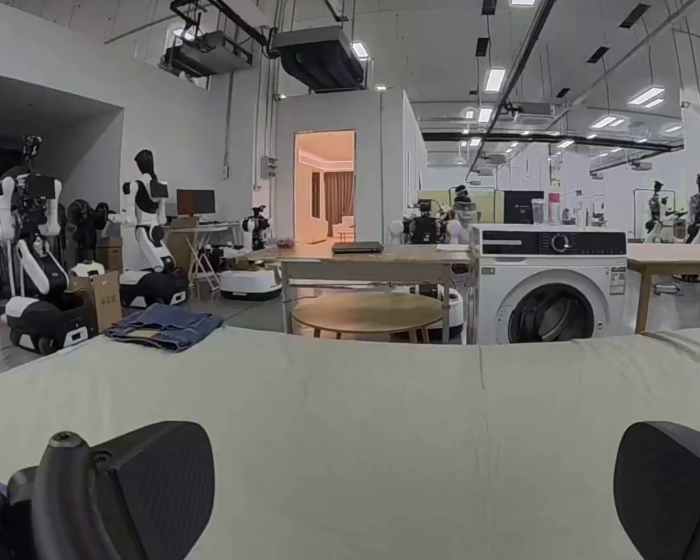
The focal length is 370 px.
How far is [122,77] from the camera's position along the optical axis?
153.55 inches

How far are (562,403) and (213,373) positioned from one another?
673 millimetres

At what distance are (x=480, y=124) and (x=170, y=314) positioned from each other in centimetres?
852.0

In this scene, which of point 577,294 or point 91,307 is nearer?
point 577,294

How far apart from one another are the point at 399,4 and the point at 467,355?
7734 mm

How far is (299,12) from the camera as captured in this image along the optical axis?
245.39 inches

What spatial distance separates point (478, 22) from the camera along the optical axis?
6418 mm

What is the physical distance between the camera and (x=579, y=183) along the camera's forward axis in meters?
6.81

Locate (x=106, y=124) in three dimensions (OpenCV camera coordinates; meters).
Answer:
(-3.409, -1.982, 4.123)

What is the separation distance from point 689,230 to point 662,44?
14.596 ft

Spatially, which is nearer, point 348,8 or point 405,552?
point 405,552

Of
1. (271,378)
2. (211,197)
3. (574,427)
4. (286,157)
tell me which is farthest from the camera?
(286,157)

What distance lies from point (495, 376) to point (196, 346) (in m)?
0.70

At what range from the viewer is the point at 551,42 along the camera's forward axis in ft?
21.98

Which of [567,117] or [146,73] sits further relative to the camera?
[567,117]

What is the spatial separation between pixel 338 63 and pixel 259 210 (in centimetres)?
284.9

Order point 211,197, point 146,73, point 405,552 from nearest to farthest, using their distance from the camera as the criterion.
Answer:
1. point 405,552
2. point 146,73
3. point 211,197

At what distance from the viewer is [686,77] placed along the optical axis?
3.97 metres

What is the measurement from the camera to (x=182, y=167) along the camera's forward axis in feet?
17.28

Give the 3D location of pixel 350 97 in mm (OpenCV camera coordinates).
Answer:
(-64, -3216, 6050)

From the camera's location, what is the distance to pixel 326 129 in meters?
6.24

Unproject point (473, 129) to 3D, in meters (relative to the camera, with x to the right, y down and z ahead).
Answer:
(2.874, -3.573, 7.935)

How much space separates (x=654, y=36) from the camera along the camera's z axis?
12.776 ft
